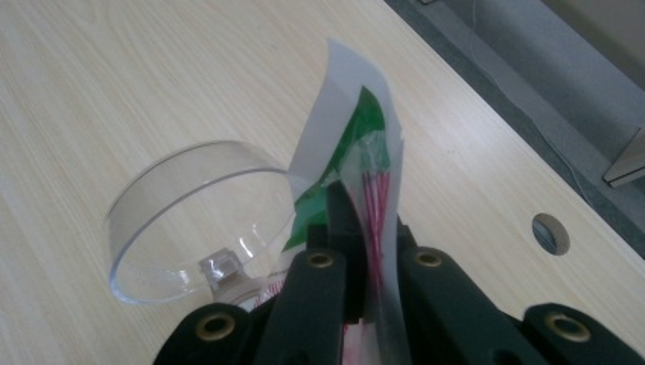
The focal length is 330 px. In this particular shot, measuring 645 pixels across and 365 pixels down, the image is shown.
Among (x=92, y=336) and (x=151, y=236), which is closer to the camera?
(x=92, y=336)

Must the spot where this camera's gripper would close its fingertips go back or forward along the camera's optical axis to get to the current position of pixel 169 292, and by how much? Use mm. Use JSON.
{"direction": "forward", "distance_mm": 29}

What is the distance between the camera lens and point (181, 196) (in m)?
0.099

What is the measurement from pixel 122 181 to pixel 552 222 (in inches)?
17.29

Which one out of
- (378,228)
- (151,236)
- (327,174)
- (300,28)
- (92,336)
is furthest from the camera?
(300,28)

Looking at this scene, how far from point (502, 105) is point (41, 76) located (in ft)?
4.958

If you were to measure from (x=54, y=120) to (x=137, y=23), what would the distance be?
0.435ft

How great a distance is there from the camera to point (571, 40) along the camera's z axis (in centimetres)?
174.8

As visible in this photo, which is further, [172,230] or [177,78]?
[177,78]

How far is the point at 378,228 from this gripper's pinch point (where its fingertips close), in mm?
34

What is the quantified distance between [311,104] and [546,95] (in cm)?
158.3

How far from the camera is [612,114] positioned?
1.560m

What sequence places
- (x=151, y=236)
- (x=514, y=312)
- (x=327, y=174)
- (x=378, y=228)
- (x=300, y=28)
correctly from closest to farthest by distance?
(x=378, y=228)
(x=327, y=174)
(x=151, y=236)
(x=514, y=312)
(x=300, y=28)

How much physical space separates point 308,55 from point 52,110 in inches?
9.82

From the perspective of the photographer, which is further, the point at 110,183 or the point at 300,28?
the point at 300,28

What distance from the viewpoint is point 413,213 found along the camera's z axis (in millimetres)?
327

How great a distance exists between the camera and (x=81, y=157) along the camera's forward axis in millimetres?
267

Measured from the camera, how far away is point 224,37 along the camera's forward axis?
35.7 cm

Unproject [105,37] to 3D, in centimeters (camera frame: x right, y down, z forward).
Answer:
(-21.0, -14.3, 31.9)

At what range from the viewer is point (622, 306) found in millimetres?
348

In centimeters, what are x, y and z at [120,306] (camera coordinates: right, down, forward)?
(-14.2, 8.7, 23.2)

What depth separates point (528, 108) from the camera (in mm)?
1423

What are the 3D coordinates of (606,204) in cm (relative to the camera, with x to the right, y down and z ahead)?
(112.9, 8.3, 129.6)

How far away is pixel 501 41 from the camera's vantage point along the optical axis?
1574mm

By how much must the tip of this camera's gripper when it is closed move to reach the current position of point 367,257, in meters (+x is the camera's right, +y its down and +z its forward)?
(0.002, 0.010, -0.032)

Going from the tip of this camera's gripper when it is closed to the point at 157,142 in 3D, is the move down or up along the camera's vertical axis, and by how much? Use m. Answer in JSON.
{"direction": "up", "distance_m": 0.045}

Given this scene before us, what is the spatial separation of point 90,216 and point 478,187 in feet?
1.207
